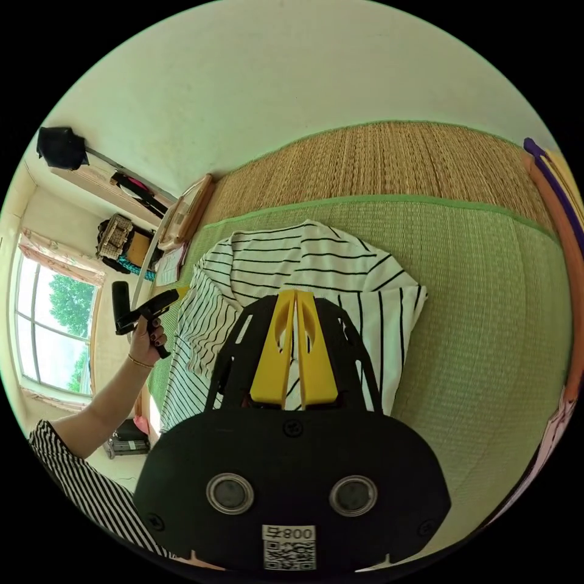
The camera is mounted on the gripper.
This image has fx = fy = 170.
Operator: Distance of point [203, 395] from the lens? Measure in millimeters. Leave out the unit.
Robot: 316
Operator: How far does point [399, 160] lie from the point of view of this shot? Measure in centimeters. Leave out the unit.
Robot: 20.6
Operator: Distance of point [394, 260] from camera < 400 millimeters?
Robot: Yes
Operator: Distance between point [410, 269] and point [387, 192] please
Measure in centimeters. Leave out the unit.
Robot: 13.4
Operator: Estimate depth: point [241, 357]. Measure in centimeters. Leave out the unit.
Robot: 7.2
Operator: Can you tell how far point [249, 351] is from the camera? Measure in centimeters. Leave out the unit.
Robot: 7.5
